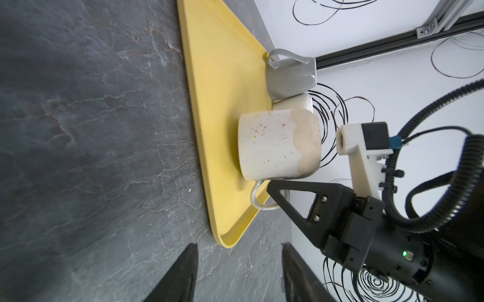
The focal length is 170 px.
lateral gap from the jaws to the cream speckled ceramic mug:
0.046m right.
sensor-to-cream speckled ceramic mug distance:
0.199m.
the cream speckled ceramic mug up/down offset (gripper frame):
0.006m up.
